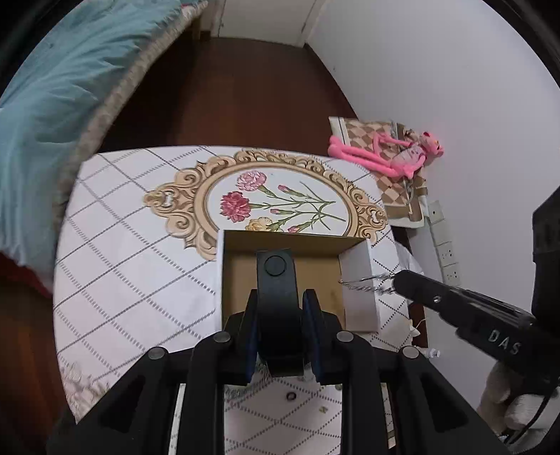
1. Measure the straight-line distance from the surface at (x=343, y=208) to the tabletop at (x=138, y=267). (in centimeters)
32.5
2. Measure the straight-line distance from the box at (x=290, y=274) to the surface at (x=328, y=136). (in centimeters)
118.3
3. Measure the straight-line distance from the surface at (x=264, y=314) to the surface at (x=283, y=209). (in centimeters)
24.2
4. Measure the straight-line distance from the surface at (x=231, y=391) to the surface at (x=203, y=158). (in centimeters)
33.6
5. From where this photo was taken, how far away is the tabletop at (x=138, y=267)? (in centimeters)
23.2
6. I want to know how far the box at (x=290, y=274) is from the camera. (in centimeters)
9.9
